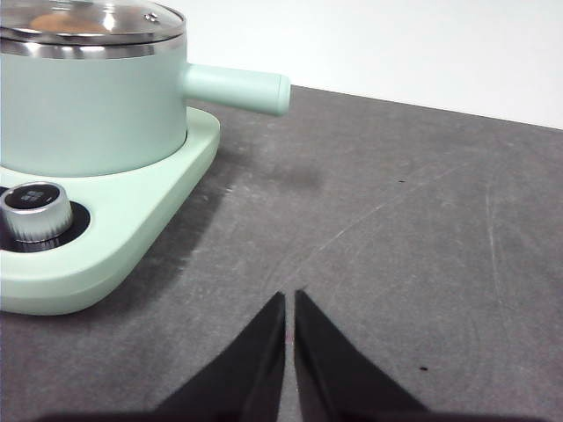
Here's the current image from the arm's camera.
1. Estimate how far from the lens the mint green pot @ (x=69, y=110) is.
9.8 inches
